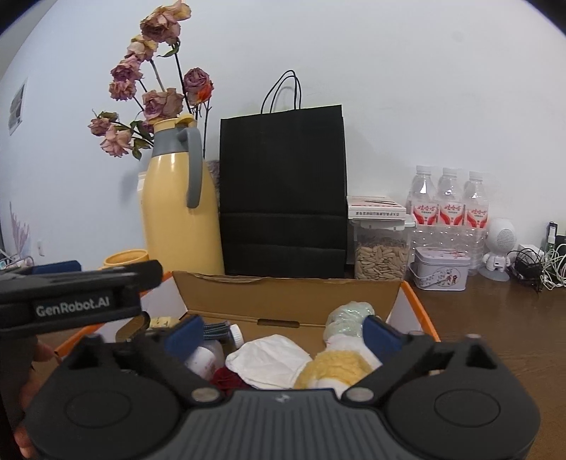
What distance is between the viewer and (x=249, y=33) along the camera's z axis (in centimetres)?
48.6

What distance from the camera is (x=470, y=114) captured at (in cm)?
41.8

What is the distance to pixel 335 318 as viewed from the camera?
11.12 inches

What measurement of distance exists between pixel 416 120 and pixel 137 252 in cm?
65.5

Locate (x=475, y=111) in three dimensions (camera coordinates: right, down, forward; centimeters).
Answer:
(43.7, -32.6, 41.1)

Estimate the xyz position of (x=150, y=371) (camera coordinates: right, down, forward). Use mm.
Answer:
(-40, 35, 67)

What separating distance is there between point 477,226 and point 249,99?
590 millimetres

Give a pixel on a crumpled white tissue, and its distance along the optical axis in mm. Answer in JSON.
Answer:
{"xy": [269, 363], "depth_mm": 227}

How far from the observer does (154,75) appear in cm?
57.9

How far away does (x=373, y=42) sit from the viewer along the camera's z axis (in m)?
0.427

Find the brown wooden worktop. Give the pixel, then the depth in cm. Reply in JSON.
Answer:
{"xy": [495, 318], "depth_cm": 30.8}

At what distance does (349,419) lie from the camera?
47 millimetres

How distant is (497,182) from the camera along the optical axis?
0.444 metres

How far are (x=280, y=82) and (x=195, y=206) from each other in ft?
1.210

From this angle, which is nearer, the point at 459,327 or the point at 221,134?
the point at 459,327

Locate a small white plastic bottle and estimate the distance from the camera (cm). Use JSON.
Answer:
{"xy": [203, 359], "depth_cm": 22.3}

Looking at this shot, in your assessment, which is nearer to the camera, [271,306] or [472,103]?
[271,306]

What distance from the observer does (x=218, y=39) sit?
1.664ft

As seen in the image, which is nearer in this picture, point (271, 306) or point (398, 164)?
point (271, 306)

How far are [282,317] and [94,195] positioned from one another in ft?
2.895
